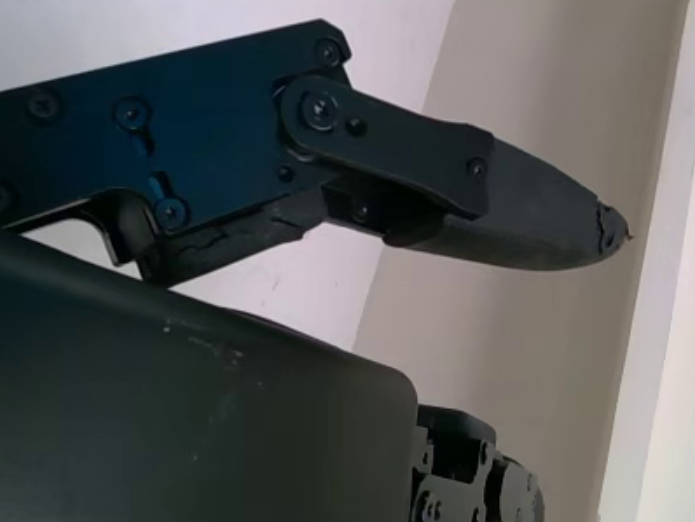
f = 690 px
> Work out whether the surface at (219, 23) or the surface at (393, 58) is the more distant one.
The surface at (393, 58) is the farther one.
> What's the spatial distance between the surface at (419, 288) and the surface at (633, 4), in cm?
Looks like 31.1 centimeters.
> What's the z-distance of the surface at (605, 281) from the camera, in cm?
52.0 centimeters, roughly.
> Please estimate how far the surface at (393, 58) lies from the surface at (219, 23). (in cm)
My estimate is 22.6 centimeters.
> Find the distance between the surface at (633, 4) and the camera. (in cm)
Maybe 57.3 centimeters.
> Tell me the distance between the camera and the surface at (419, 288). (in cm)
55.9 centimeters.
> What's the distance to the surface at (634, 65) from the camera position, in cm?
It's roughly 56.1 centimeters from the lens.
